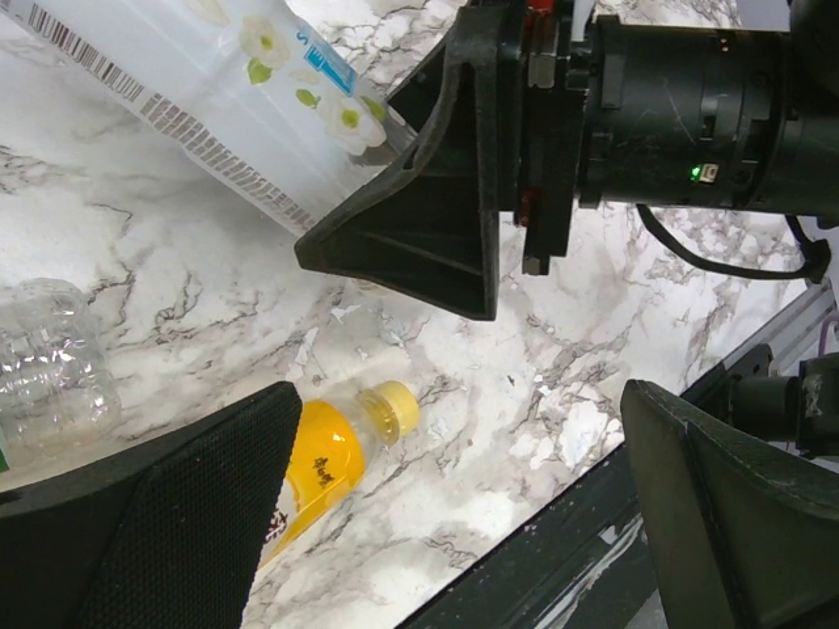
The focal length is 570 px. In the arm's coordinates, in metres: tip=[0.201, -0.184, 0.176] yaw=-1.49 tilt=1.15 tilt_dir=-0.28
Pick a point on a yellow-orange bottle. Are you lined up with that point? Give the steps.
Yellow-orange bottle: pixel (344, 438)
Going straight down, the gripper lands at: (255, 398)
Gap right in the image: about 0.026 m
Gap up in the image: about -0.018 m
Image right, in the arm's axes = (cos(yaw), sin(yaw)) = (cos(-1.49), sin(-1.49)) = (0.081, -0.997)
Image up, in the arm's axes = (-sin(yaw), cos(yaw)) = (0.997, 0.081)
Move = gap right * image right + gap up * image up = 0.026 * (0.081, -0.997) + (-0.018) * (0.997, 0.081) = (-0.016, -0.027) m
Target = tip + move = (0.201, -0.184) + (-0.016, -0.027) = (0.185, -0.211) m
Length of the move = sqrt((-0.016)^2 + (-0.027)^2) = 0.031 m
Lined up (within 0.02 m)? 0.031 >= 0.02, so no
